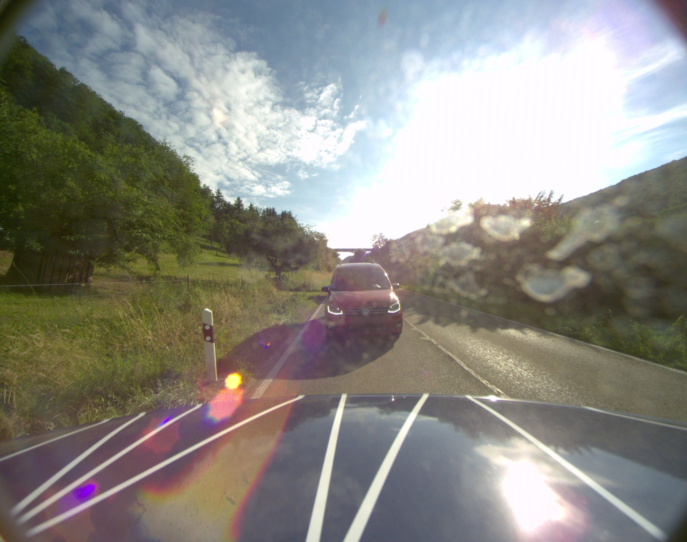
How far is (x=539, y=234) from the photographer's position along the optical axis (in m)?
11.5

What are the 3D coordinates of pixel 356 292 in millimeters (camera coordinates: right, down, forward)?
(391, 591, 7814)

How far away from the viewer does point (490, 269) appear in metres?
15.4

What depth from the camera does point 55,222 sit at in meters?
7.48

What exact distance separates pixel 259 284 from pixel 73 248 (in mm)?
6766

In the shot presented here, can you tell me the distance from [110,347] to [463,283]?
2194 cm

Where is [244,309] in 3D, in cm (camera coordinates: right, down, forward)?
(-324, 117, 781)

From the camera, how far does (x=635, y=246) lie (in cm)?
784

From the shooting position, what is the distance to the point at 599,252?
8.89 meters

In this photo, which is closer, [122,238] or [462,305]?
[122,238]

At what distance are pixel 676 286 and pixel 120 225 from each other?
17.2 meters

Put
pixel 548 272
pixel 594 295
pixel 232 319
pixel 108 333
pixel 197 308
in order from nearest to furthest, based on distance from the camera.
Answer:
pixel 108 333
pixel 232 319
pixel 197 308
pixel 594 295
pixel 548 272

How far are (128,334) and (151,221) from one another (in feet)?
19.1

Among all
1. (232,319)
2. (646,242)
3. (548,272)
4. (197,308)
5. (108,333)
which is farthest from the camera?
(548,272)

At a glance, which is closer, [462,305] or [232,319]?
[232,319]

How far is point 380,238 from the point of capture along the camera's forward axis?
71.6m

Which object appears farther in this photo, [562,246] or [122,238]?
[562,246]

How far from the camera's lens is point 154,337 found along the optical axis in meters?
4.97

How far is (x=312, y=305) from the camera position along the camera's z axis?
11.5 m

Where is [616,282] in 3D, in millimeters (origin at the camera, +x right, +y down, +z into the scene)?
(9634, 323, 8566)

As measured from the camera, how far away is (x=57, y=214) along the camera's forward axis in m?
7.16

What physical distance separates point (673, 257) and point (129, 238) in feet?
55.2

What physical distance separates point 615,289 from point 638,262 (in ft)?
4.35
